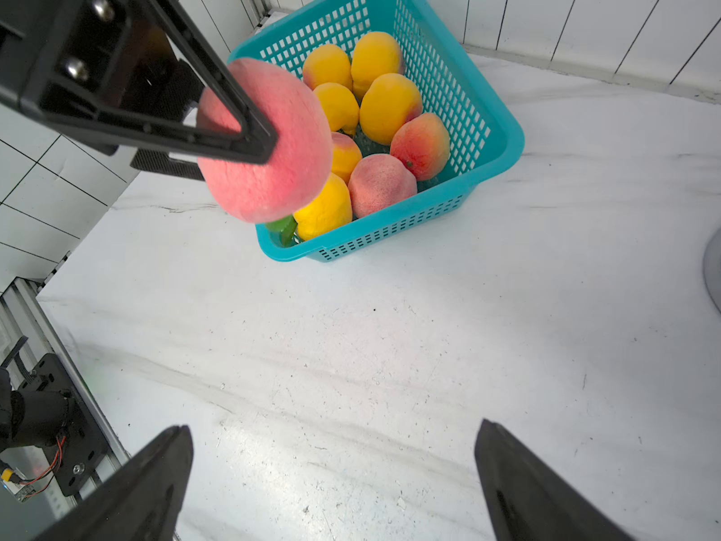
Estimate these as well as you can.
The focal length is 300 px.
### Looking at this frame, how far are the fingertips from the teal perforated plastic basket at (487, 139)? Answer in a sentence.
The Euclidean distance from the gripper fingertips to the teal perforated plastic basket at (487, 139) is 30.6 cm.

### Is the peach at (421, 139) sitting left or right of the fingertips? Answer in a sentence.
Relative to my fingers, the peach at (421, 139) is on my right.

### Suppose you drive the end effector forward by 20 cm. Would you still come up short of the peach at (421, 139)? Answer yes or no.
yes

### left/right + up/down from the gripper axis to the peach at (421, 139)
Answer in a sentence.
Aligning the claw with the peach at (421, 139) in the tool frame takes 9.7 cm to the right and 5.9 cm up.

